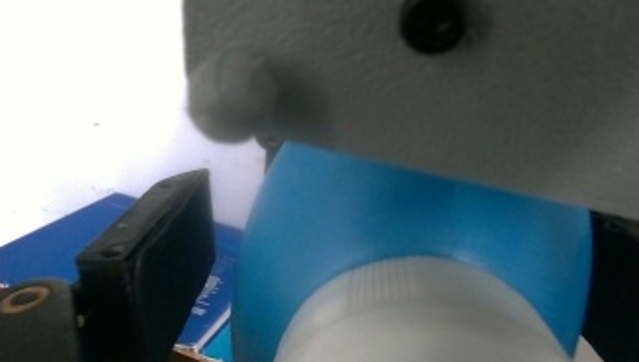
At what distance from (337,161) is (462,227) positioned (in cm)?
2.2

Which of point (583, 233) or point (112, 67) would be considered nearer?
point (583, 233)

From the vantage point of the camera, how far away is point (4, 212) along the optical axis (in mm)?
401

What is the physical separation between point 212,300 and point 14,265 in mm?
114

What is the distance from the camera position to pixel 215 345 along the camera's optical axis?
0.23 m

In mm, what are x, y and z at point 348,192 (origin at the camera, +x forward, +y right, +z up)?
(67, 5, -2)

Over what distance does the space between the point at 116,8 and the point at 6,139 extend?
6.29 inches

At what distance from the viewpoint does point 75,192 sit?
15.29 inches

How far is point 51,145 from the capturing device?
1.241 feet

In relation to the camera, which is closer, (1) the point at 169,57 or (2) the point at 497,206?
(2) the point at 497,206

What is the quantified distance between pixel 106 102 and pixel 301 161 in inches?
13.65

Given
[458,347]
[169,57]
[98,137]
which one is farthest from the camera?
[98,137]

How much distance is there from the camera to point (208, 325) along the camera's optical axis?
0.25 m

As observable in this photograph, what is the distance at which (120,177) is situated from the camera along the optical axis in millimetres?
380

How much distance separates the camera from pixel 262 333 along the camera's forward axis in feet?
0.23

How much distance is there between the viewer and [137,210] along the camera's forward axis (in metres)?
0.08

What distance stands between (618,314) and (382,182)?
5.0 centimetres

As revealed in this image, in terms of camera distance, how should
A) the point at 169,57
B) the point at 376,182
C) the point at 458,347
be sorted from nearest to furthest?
the point at 458,347 < the point at 376,182 < the point at 169,57

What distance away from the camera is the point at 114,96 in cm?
36.0

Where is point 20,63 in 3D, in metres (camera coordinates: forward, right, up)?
(0.361, -0.255, 0.100)

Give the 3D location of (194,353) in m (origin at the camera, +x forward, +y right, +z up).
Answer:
(0.225, -0.065, -0.090)

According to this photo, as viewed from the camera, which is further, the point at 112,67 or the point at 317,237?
the point at 112,67
